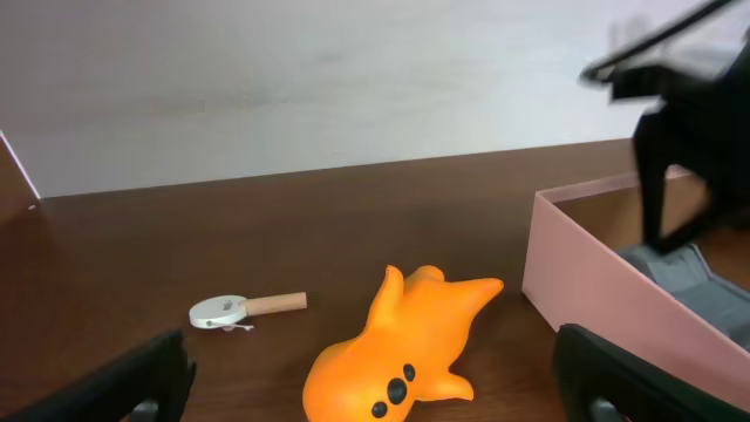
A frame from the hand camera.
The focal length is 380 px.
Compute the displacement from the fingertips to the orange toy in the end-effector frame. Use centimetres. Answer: right by 0.2 centimeters, down by 10.2 centimeters, forward by 8.2 centimeters
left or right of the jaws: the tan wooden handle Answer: left
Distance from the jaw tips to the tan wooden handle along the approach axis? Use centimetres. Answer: around 19.9 centimeters
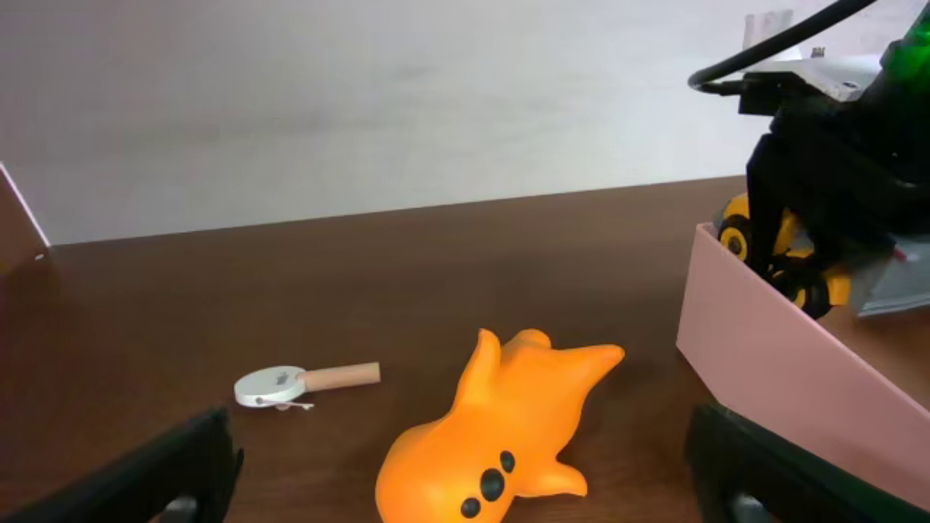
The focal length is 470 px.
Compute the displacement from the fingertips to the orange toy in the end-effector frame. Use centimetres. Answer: right by 0.2 centimeters, down by 10.2 centimeters, forward by 8.2 centimeters
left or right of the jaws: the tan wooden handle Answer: left
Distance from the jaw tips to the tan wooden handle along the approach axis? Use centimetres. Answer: around 19.9 centimeters
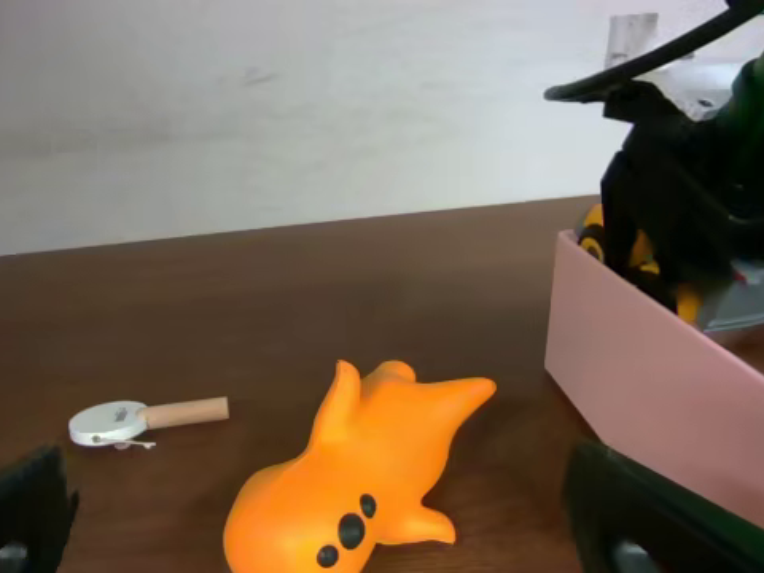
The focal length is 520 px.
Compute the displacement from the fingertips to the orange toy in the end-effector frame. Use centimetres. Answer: right by 0.2 centimeters, down by 10.2 centimeters, forward by 8.2 centimeters
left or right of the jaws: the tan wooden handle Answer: left
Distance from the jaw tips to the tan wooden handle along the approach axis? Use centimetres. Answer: around 19.9 centimeters
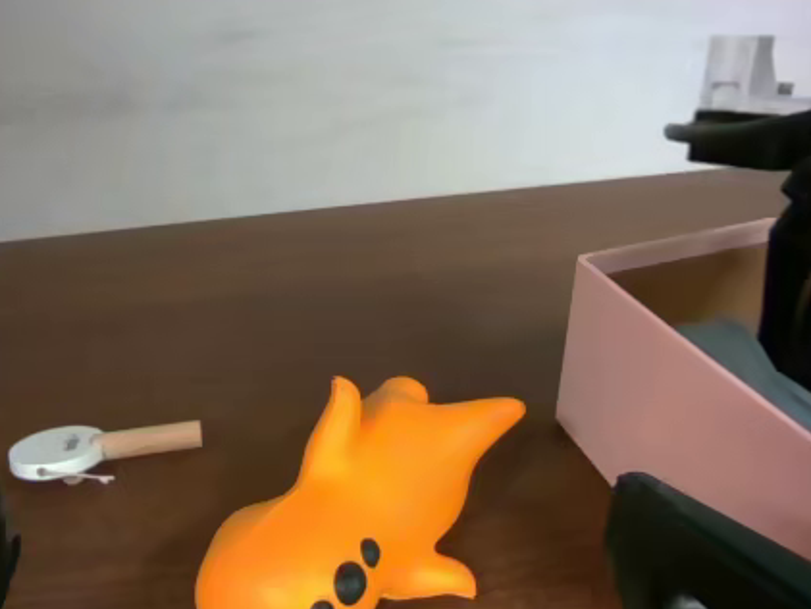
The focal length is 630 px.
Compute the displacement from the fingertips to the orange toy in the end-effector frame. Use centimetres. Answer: right by 0.2 centimeters, down by 10.2 centimeters, forward by 8.2 centimeters
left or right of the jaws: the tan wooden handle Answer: left
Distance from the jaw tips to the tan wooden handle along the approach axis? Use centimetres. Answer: around 19.9 centimeters
